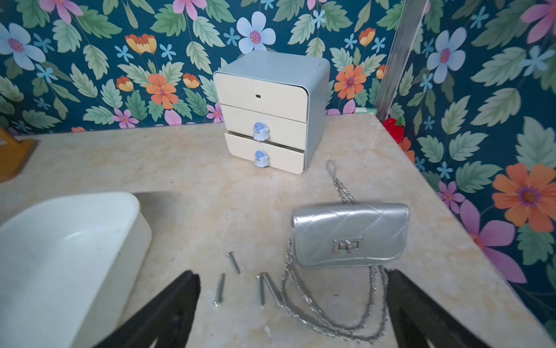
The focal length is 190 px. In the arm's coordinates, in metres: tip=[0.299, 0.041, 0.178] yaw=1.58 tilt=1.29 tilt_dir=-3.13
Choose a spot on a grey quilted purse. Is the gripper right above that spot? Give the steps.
Grey quilted purse: at (344, 235)
Where the gripper would land: (286, 345)
Gap right in the picture ≈ 0.068 m
Gap up in the picture ≈ 0.081 m
Picture right, in the arm's axes = (cos(yaw), sin(yaw)) = (cos(1.58), sin(1.58)) = (-0.009, 1.000)
Picture up, in the arm's axes = (-sin(yaw), cos(yaw)) = (-1.000, -0.009)
Move = gap right · picture right + gap up · picture up = 0.068 · (-0.009, 1.000) + 0.081 · (-1.000, -0.009) = (-0.082, 0.067) m
Goal = tip + move = (0.299, 0.041) + (-0.082, 0.067) = (0.217, 0.108) m
Length of the move = √((-0.082)² + 0.067²) = 0.106 m
Lined up (within 0.02 m)? 0.106 ≥ 0.02, so no
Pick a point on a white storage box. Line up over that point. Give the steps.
White storage box: at (273, 86)
Where the gripper would land: (286, 345)
Gap right in the picture ≈ -0.015 m
Gap up in the picture ≈ 0.262 m
Picture right, in the arm's axes = (cos(yaw), sin(yaw)) = (cos(1.58), sin(1.58)) = (-0.009, 1.000)
Picture up, in the arm's axes = (-sin(yaw), cos(yaw)) = (-1.000, -0.009)
Move = gap right · picture right + gap up · picture up = -0.015 · (-0.009, 1.000) + 0.262 · (-1.000, -0.009) = (-0.262, -0.017) m
Goal = tip + move = (0.299, 0.041) + (-0.262, -0.017) = (0.037, 0.024) m
Length of the move = √((-0.262)² + (-0.017)²) = 0.263 m
Already lined up (within 0.02 m)? 0.263 ≥ 0.02, so no
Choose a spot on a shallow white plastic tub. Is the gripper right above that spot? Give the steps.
Shallow white plastic tub: at (74, 245)
Where the gripper would land: (286, 345)
Gap right in the picture ≈ -0.319 m
Gap up in the picture ≈ 0.107 m
Picture right, in the arm's axes = (cos(yaw), sin(yaw)) = (cos(1.58), sin(1.58)) = (-0.009, 1.000)
Picture up, in the arm's axes = (-sin(yaw), cos(yaw)) = (-1.000, -0.009)
Move = gap right · picture right + gap up · picture up = -0.319 · (-0.009, 1.000) + 0.107 · (-1.000, -0.009) = (-0.104, -0.320) m
Goal = tip + move = (0.299, 0.041) + (-0.104, -0.320) = (0.195, -0.279) m
Length of the move = √((-0.104)² + (-0.320)²) = 0.336 m
Lined up (within 0.02 m)? 0.336 ≥ 0.02, so no
